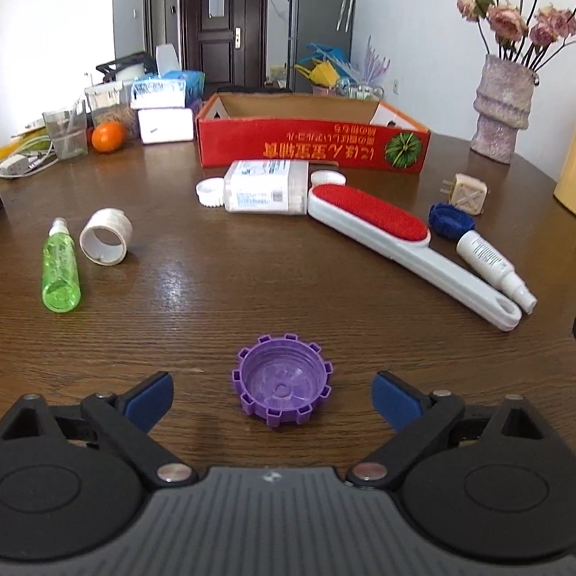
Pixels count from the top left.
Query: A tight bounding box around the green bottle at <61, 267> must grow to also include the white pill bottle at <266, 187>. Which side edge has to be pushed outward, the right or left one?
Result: right
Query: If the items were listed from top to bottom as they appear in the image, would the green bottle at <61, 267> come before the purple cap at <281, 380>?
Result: yes
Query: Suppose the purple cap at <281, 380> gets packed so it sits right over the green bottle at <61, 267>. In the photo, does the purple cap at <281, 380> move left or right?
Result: left
